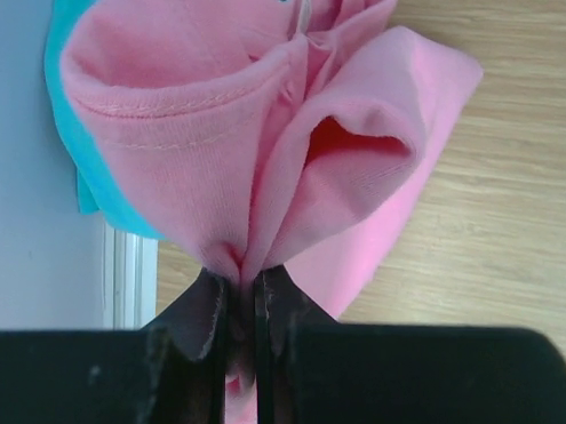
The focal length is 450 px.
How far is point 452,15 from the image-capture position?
0.291 m

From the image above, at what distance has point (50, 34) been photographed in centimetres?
31.3

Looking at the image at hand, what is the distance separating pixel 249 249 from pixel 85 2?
0.923ft

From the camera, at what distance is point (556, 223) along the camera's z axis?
12.19 inches

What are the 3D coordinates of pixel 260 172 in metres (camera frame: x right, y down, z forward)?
(-0.006, -0.011, 0.123)

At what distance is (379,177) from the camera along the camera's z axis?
139 mm

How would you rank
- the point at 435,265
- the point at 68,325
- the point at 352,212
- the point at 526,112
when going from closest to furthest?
the point at 352,212 → the point at 526,112 → the point at 435,265 → the point at 68,325

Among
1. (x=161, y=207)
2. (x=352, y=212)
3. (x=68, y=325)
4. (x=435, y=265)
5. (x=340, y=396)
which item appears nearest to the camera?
(x=340, y=396)

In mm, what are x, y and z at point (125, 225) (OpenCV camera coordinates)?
(-128, 11, 358)

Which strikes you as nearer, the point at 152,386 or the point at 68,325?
the point at 152,386

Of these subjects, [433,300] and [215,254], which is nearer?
[215,254]

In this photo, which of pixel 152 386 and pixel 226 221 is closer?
pixel 152 386

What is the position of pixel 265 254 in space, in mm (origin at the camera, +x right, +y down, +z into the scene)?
(-5, 11, 121)

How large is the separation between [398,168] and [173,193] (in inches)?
2.70

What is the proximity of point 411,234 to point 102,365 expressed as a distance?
316 mm

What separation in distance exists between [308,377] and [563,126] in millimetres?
322

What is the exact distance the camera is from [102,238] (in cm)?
42.1

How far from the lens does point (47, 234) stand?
353mm

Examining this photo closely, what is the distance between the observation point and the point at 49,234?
356 millimetres

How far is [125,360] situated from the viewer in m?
0.032

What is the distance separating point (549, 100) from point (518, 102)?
0.70 inches

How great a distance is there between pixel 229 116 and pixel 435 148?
0.675ft

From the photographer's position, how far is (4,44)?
27.7cm
